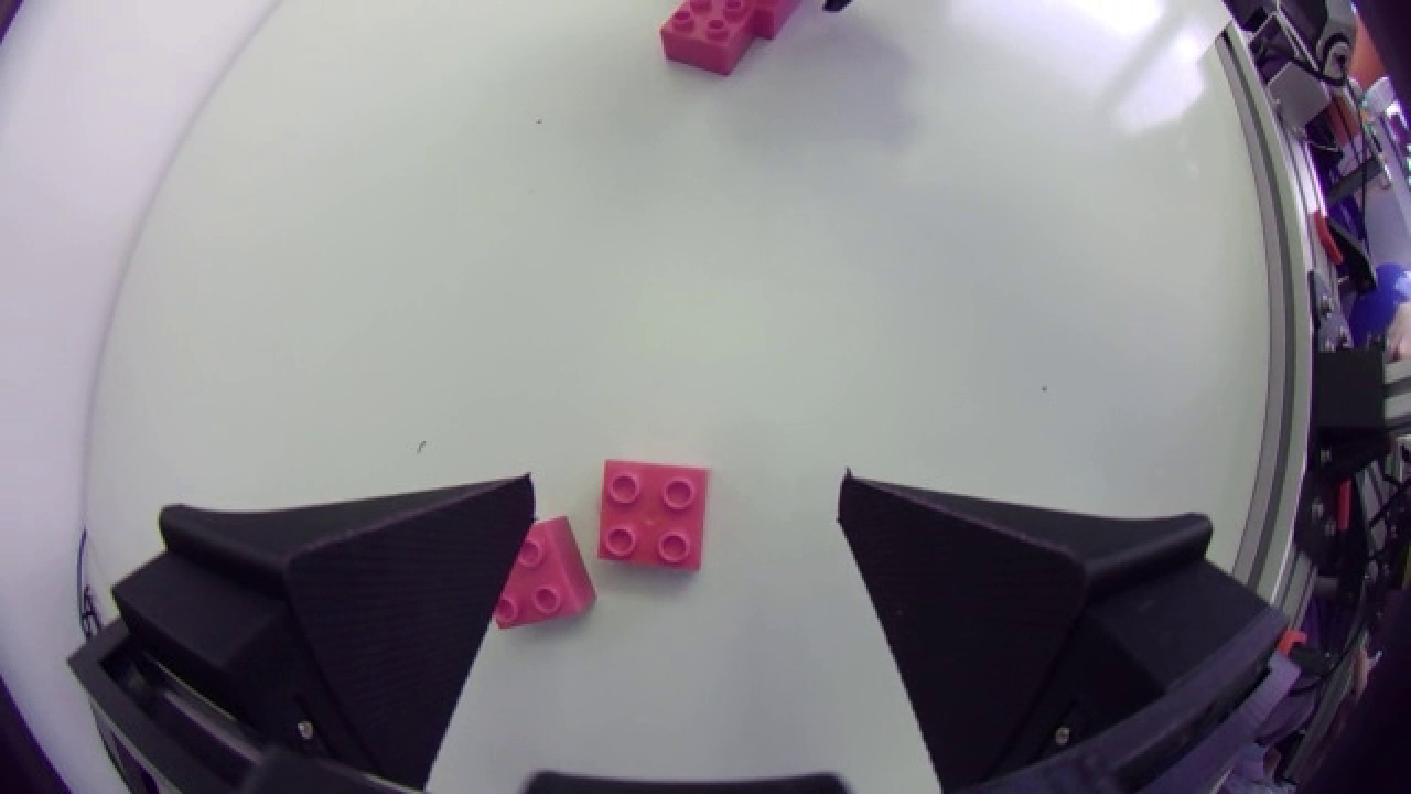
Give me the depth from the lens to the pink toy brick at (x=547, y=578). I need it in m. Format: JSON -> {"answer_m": 0.143}
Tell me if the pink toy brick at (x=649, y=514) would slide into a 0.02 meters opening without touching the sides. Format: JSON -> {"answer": false}
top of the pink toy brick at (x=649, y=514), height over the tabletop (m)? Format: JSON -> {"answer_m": 0.022}
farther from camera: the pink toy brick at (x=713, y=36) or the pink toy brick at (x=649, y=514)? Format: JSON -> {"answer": "pink toy brick at (x=713, y=36)"}
